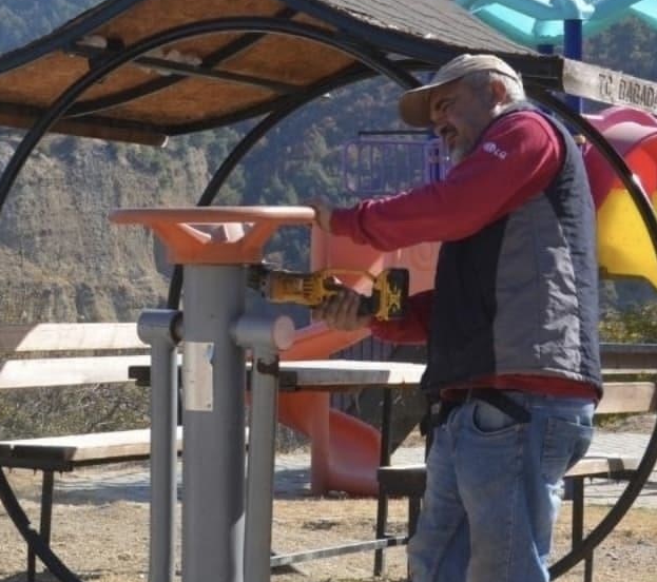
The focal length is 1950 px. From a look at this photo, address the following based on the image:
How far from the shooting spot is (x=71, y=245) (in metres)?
64.7

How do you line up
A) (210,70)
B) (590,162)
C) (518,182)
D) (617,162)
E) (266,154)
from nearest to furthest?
(518,182)
(617,162)
(210,70)
(590,162)
(266,154)

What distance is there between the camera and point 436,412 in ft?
17.5

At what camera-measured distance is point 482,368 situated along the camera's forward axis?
500cm

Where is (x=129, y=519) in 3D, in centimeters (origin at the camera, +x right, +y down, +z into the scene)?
(-107, 123, 1042)

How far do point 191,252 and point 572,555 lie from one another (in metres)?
2.45

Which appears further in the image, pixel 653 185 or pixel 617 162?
pixel 653 185

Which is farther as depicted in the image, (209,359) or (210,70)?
(210,70)

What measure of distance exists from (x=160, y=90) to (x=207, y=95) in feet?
1.09

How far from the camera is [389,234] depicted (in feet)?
16.0

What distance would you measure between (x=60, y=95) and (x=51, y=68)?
0.25 m

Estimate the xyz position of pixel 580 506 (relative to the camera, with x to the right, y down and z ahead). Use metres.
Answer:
(0.99, 0.85, 7.71)

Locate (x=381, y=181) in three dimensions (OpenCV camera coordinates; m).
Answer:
(0.56, -1.16, 20.76)

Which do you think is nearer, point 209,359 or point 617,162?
point 209,359

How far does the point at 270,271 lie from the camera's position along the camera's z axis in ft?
16.9

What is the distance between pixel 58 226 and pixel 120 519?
5602 centimetres

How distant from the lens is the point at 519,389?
5.02 m

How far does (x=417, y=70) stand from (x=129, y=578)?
2664 mm

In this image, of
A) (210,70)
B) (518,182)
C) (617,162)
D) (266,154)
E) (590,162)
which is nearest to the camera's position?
(518,182)

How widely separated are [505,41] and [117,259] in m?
56.8

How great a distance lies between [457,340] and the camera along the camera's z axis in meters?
5.07

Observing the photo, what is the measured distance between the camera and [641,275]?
11103 millimetres

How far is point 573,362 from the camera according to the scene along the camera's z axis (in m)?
4.99
